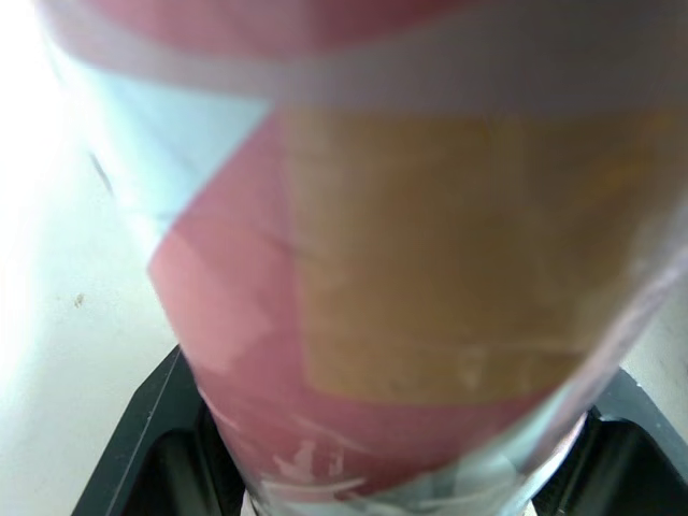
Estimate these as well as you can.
Q: depth from camera for the tube located at 410,269
A: 6.7 cm
Q: am i right that point 499,435 is further from camera than point 226,22
(Y/N)
A: N
Q: Estimate depth: point 527,418.
A: 6.0 cm
Q: Work out how far point 195,89 is from the camera's viewpoint.
A: 8.5 cm
Q: Find the distance between point 498,294 and the camera.
A: 7.6 cm
Q: Tell me how far into the scene point 416,152 sits, measured from the camera.
A: 8.5 cm
